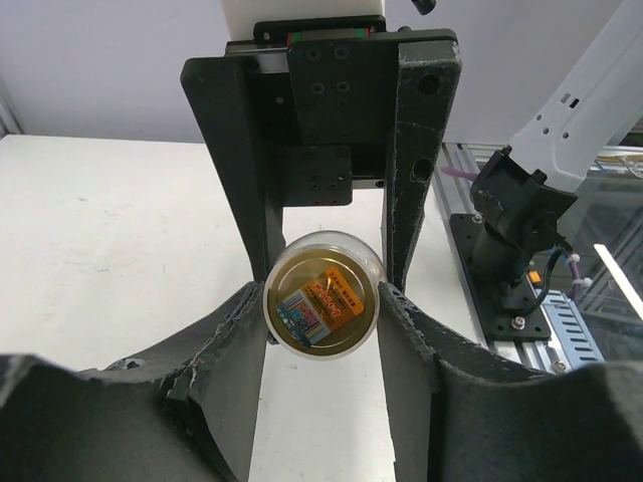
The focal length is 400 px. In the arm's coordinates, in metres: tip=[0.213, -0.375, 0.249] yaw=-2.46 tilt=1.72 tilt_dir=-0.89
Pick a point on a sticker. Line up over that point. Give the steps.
Sticker: pixel (325, 303)
Going straight down, the gripper lands at: (322, 292)
Error right in the picture ≈ 0.001 m
Error up in the picture ≈ -0.013 m
Picture right, in the arm's axes = (cos(yaw), sin(yaw)) = (cos(-2.46), sin(-2.46)) = (-0.777, -0.630)
Picture up, in the arm's axes = (-sin(yaw), cos(yaw)) = (0.630, -0.777)
Move = error right × picture right + error up × picture up = 0.001 × (-0.777, -0.630) + (-0.013) × (0.630, -0.777) = (-0.009, 0.009) m
Target = tip + move = (0.213, -0.375) + (-0.009, 0.009) = (0.204, -0.366) m
Length of the move = √((-0.009)² + 0.009²) = 0.013 m
Lined up before moving (within 0.02 m)? 0.013 < 0.02, so yes
